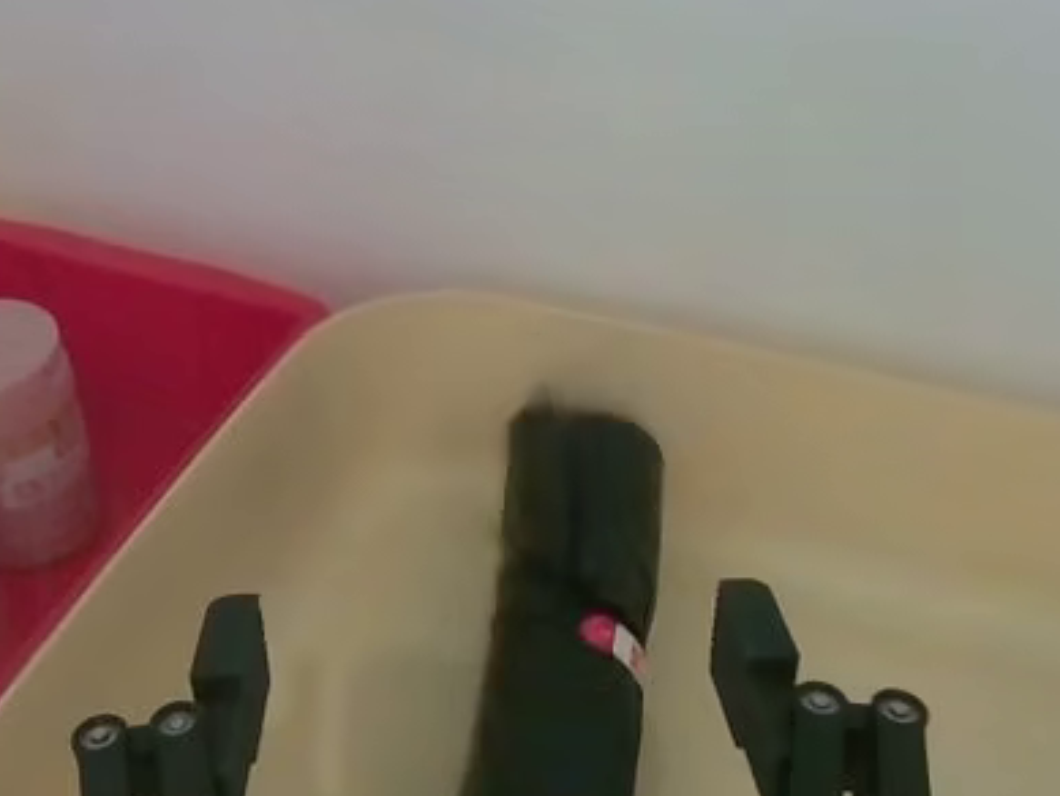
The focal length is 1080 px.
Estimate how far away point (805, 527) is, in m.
0.36
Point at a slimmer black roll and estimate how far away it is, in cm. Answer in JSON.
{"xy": [551, 775], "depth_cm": 27.8}
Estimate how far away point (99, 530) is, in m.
0.37
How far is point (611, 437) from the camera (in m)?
0.36
